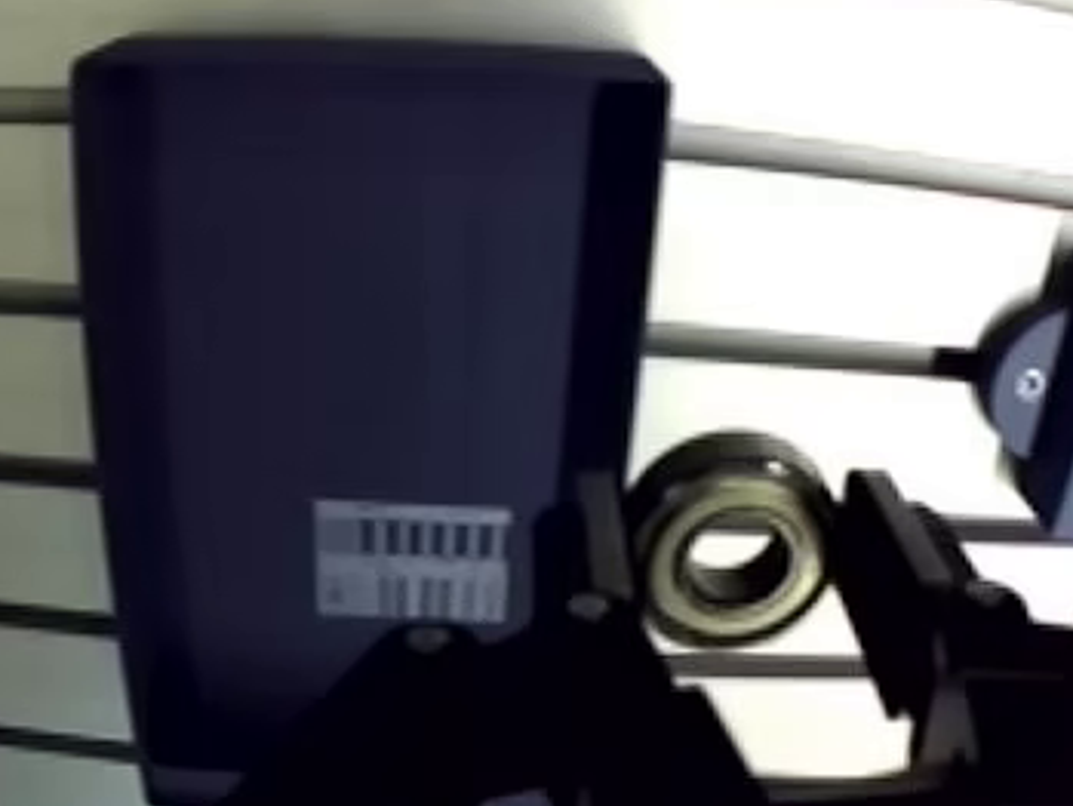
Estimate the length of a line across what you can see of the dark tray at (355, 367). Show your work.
Actual span ≈ 12.6 cm
Opposite edges: (93, 422), (631, 422)
Span in pixels = 631 - 93 = 538 px
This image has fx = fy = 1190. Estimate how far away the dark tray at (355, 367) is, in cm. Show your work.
Depth = focal length · actual span / span in pixels = 1190 · 12.6 / 538 = 27.9 cm
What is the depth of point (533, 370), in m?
0.286
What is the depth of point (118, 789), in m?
0.352
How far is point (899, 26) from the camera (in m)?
0.258
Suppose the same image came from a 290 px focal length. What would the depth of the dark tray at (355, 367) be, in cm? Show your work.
Depth = focal length · actual span / span in pixels = 290 · 12.6 / 538 = 6.8 cm
